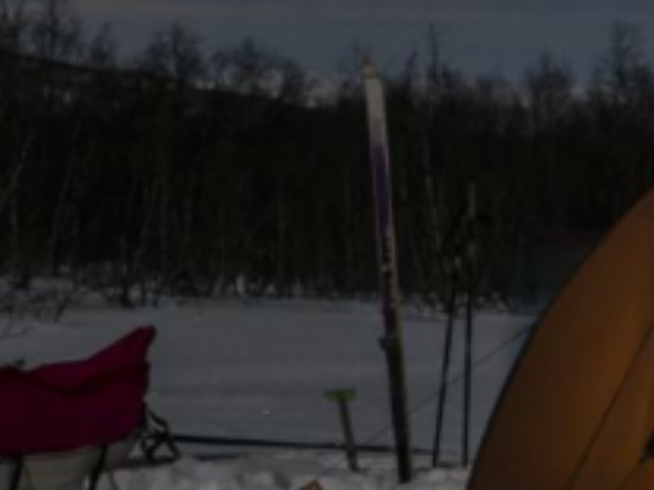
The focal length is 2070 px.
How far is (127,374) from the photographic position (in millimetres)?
9785

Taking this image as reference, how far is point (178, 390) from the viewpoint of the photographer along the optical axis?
19.4m

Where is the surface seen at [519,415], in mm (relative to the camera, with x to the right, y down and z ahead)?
(760, 675, 8330)

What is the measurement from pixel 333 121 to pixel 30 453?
53.8 m

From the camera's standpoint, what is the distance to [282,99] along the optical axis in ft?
213

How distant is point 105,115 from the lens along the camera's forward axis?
5697cm

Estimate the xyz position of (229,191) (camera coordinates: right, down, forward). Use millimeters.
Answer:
(-2589, -1414, 54181)

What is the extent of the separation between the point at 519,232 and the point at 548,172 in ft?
51.4

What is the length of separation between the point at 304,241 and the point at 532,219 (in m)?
5.96

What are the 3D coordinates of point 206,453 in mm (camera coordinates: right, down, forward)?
(-701, 1202, 12024)

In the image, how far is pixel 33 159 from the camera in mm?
50689

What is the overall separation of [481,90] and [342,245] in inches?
794

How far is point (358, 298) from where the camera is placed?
45347 millimetres

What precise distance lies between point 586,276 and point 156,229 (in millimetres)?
44546

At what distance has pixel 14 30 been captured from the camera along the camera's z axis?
1322 inches

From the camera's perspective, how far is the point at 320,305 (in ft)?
136

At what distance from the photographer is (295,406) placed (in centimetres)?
1773
